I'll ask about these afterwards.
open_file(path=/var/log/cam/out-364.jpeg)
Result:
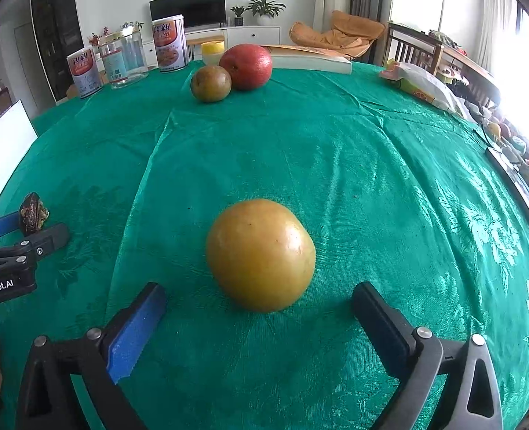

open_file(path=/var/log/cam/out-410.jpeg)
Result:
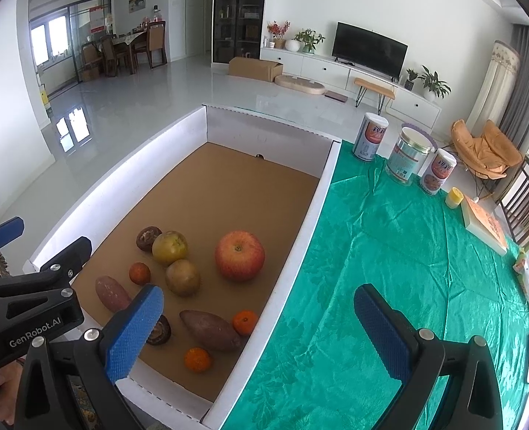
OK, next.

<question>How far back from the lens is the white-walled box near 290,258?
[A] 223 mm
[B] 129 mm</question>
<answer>[A]</answer>
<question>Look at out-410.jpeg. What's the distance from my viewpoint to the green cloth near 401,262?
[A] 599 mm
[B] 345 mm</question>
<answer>[B]</answer>
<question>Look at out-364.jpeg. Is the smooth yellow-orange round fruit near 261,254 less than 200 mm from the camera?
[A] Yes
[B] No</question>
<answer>[A]</answer>
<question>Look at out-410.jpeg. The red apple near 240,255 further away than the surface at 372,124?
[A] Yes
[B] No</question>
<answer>[B]</answer>
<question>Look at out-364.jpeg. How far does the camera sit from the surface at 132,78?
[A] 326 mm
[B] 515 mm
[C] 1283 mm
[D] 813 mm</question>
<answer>[A]</answer>
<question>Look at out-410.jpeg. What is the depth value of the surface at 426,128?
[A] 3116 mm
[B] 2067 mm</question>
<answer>[B]</answer>
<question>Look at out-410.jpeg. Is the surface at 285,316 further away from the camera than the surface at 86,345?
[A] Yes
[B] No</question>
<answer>[A]</answer>
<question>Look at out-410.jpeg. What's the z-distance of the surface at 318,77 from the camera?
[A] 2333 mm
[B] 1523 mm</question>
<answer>[A]</answer>
